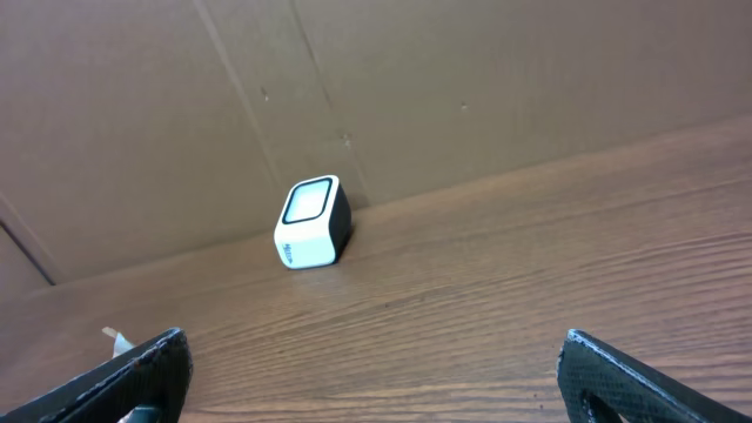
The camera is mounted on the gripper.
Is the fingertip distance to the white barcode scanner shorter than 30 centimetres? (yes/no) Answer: no
